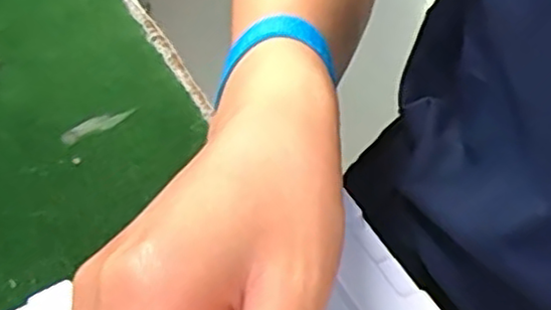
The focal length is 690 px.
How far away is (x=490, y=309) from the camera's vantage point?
270mm

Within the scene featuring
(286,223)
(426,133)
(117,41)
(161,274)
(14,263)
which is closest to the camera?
(161,274)

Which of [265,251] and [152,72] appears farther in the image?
[152,72]

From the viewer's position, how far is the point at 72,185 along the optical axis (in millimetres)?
346

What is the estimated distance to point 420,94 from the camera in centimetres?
37.6

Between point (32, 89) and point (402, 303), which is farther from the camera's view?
point (32, 89)

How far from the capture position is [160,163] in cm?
35.3

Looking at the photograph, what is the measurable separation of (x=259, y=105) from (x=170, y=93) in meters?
0.16

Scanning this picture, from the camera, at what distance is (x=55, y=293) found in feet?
0.97

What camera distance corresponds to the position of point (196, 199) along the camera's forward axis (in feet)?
0.61

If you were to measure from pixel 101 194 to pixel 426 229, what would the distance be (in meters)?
0.16

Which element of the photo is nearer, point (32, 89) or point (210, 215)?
point (210, 215)

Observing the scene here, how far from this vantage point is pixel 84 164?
355mm

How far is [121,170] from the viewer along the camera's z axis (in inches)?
13.83

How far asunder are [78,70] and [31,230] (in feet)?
0.36

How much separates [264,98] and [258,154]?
3.5 cm

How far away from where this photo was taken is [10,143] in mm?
362

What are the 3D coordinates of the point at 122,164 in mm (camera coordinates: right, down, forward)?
(-79, 5, 353)

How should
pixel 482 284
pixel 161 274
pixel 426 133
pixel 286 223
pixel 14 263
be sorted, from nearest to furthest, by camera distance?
pixel 161 274
pixel 286 223
pixel 482 284
pixel 14 263
pixel 426 133

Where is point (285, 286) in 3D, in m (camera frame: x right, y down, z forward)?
(0.002, 0.034, 0.183)

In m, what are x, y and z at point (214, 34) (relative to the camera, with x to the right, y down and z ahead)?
(-0.153, -0.303, 1.731)

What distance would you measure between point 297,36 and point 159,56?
15.7 cm

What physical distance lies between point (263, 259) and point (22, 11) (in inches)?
12.56
